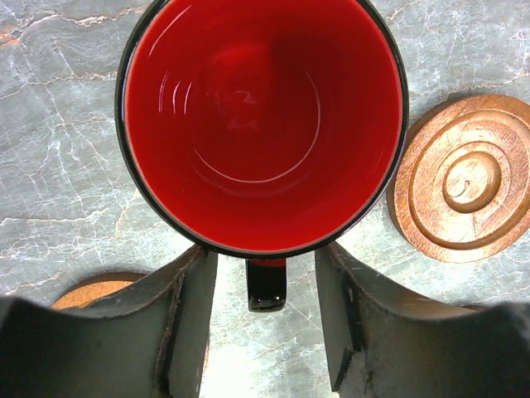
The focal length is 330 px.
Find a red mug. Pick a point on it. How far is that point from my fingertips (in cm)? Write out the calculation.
Where the fingertips would meet: at (265, 243), depth ≈ 14.9 cm
Red mug: at (262, 111), depth ≈ 14.8 cm
Ahead = object depth - fingertip depth = 14.8 - 14.9 = -0.1 cm
Right of the fingertips ≈ -0.2 cm
Down from the fingertips ≈ -6.0 cm
Distance = sqrt(ahead^2 + right^2 + down^2) = sqrt((-0.1)^2 + (-0.2)^2 + (-6.0)^2) = 6.0 cm
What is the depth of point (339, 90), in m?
0.125
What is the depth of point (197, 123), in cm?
14.1
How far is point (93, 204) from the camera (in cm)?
19.2
